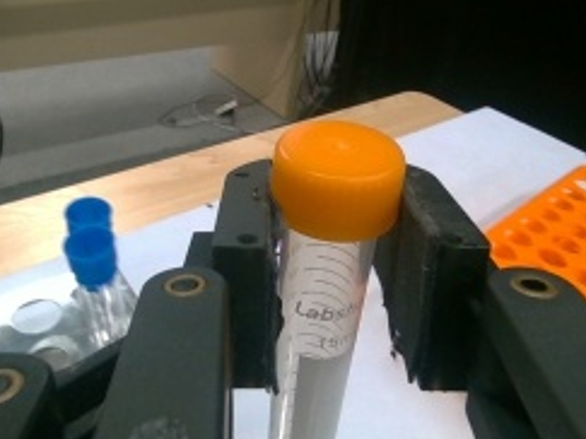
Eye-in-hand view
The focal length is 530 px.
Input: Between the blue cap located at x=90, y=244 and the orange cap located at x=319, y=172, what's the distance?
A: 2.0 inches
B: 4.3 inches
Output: B
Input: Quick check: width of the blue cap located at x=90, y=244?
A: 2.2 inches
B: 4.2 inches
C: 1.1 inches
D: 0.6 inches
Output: D
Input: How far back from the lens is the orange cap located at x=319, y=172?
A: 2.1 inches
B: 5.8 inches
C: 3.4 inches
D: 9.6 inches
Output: C
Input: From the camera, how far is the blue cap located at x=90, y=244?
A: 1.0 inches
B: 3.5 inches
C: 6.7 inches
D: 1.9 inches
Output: C
